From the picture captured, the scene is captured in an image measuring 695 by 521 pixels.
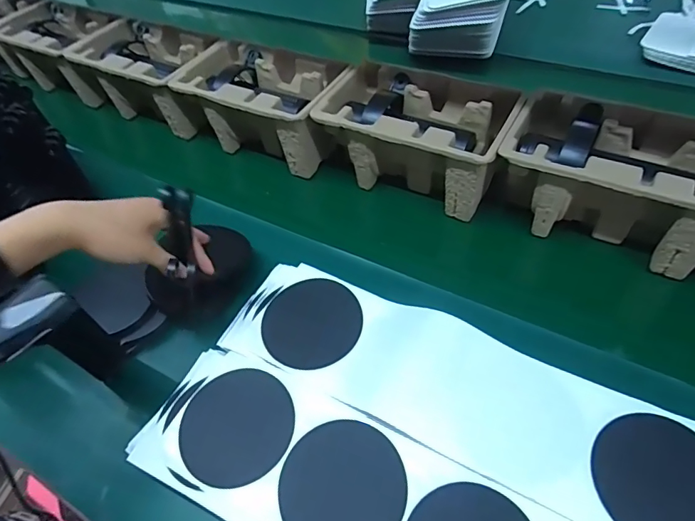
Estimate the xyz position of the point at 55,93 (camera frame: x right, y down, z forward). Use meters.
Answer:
(-0.575, -0.329, 0.881)

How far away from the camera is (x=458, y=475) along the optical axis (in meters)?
0.33

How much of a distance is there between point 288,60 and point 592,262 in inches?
19.57

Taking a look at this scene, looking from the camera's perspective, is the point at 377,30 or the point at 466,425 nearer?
the point at 466,425

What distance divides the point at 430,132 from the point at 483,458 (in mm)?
336

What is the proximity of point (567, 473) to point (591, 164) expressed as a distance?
29.5cm

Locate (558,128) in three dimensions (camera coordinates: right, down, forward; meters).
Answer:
(0.246, -0.154, 0.522)

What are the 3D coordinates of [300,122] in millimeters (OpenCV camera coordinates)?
(-59, -172, 557)

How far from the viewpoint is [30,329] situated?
1.013 ft

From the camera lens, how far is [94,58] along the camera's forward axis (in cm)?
69.5

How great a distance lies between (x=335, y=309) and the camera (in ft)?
1.40

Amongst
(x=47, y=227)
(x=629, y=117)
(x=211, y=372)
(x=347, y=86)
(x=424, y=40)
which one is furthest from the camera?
(x=424, y=40)

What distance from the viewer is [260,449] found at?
0.36 metres

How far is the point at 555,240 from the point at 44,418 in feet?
1.92

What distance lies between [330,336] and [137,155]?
612 mm

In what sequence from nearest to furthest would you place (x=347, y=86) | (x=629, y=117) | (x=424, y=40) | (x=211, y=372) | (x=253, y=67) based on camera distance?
(x=211, y=372) < (x=629, y=117) < (x=347, y=86) < (x=253, y=67) < (x=424, y=40)

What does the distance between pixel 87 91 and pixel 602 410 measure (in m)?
0.90

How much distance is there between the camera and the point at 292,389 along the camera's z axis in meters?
0.39

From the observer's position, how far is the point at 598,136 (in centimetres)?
49.6

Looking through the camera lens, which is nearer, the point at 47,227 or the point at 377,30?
the point at 47,227

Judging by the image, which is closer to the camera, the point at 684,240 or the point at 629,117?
the point at 684,240

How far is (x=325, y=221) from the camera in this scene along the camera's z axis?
27.77 inches

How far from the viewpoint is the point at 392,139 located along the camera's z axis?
51.0 cm
